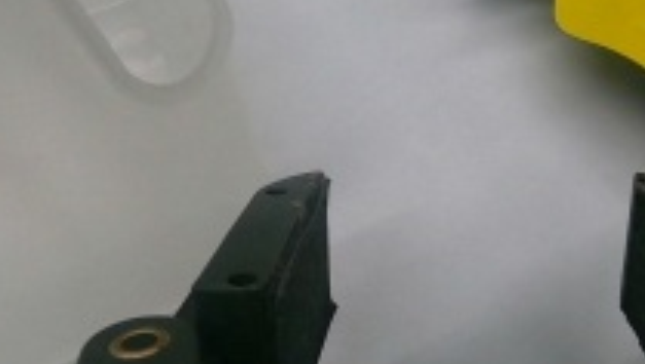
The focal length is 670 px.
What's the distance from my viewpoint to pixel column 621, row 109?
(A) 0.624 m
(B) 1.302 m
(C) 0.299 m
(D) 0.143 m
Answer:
D
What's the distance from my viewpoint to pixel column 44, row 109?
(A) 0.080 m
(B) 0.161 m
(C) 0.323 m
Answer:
B
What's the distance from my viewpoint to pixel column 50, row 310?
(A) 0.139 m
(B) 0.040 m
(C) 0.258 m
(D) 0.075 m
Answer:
A
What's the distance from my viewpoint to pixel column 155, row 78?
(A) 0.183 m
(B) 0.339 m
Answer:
A
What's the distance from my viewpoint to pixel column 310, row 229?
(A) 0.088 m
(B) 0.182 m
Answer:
A
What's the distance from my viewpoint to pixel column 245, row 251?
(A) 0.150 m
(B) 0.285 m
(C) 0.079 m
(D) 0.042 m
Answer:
C
